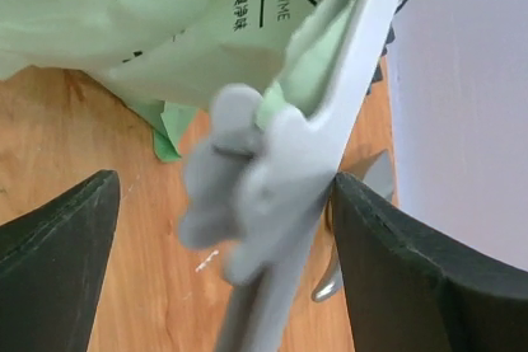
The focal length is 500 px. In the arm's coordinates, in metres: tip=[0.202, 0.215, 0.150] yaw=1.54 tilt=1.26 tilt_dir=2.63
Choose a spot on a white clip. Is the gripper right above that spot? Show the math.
White clip: pixel (258, 186)
Where the gripper would land: (224, 184)
Gap right in the picture: about -0.021 m, after correcting for the viewing angle (in raw pixels, the point is right of the landing spot)
Gap up in the picture: about -0.001 m
Picture right, in the arm's axes = (cos(yaw), sin(yaw)) = (cos(1.54), sin(1.54)) = (0.031, 1.000)
Picture up, in the arm's axes = (-sin(yaw), cos(yaw)) = (-1.000, 0.031)
Move = gap right * picture right + gap up * picture up = -0.021 * (0.031, 1.000) + (-0.001) * (-1.000, 0.031) = (0.000, -0.021) m
Goal = tip + move = (0.202, 0.215) + (0.000, -0.021) = (0.202, 0.194) m
Length of the move = sqrt(0.000^2 + (-0.021)^2) = 0.021 m
Lined up (within 0.02 m)? 0.021 >= 0.02, so no
